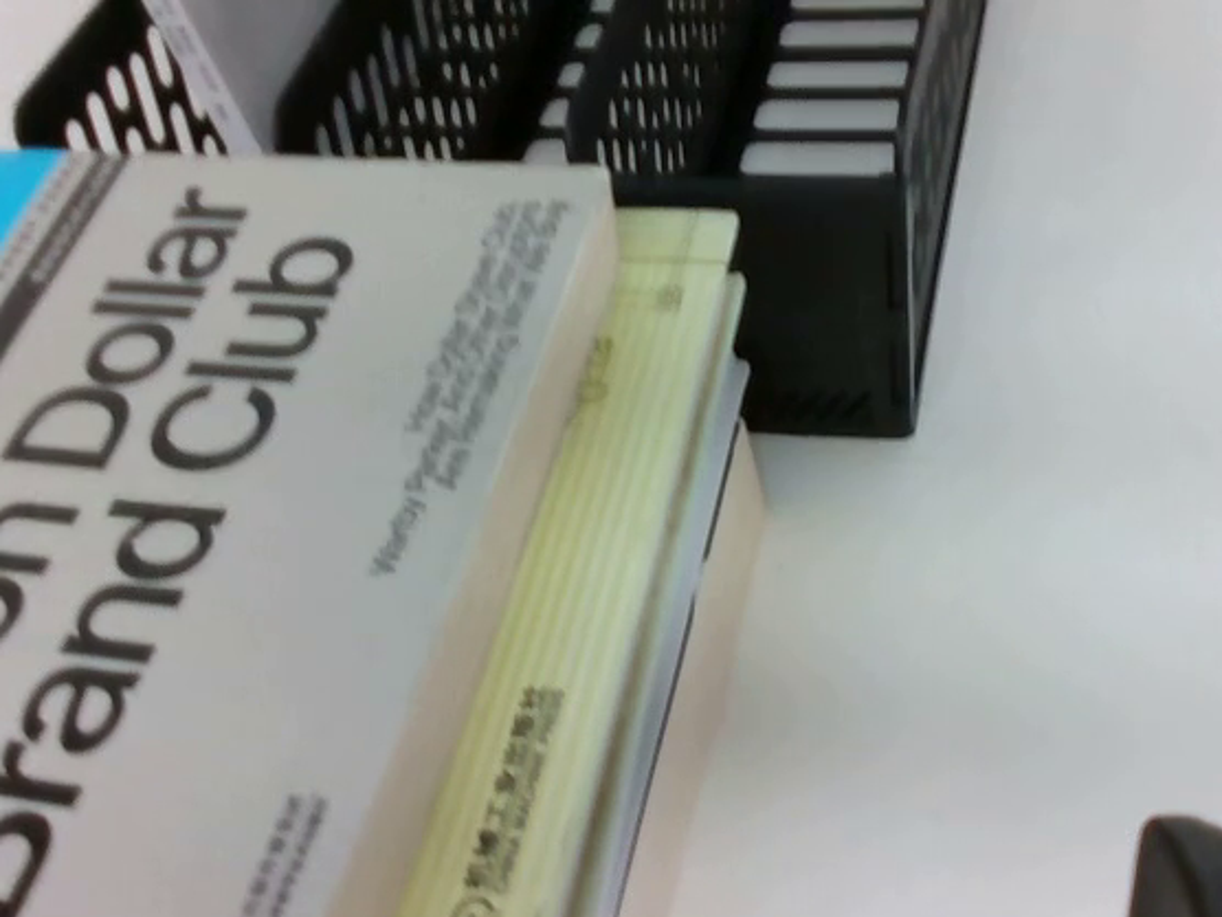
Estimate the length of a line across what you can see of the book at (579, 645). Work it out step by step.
Physical span: about 2.5 cm
Edge pixels: (503, 621), (639, 665)
Span in the image = sqrt((639 - 503)^2 + (665 - 621)^2) = 143 px
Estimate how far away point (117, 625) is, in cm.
21.2
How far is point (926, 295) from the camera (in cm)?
38.0
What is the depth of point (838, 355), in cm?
35.7
